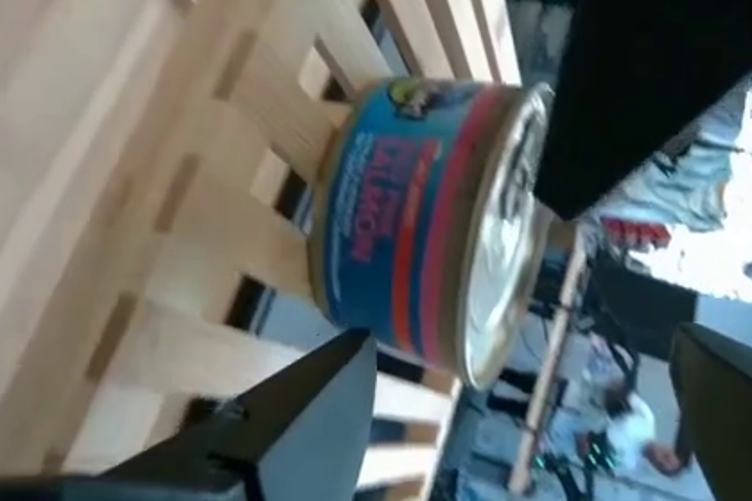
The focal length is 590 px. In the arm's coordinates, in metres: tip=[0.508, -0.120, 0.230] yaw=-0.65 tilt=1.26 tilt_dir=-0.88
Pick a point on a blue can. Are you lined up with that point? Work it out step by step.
Blue can: at (419, 219)
Spot straight below the gripper: (236, 292)
Offset right in the picture ≈ 0.028 m
Offset up in the picture ≈ 0.008 m
Picture right, in the arm's axes = (cos(yaw), sin(yaw)) = (cos(-0.65), sin(-0.65)) = (0.796, -0.605)
Picture up, in the arm's axes = (-sin(yaw), cos(yaw)) = (0.605, 0.796)
Move = offset right × picture right + offset up × picture up = 0.028 × (0.796, -0.605) + 0.008 × (0.605, 0.796) = (0.027, -0.011) m
Goal = tip + move = (0.508, -0.120) + (0.027, -0.011) = (0.535, -0.131) m
Distance to move = √(0.027² + (-0.011)²) = 0.029 m
Lined up (within 0.02 m)? 0.029 ≥ 0.02, so no
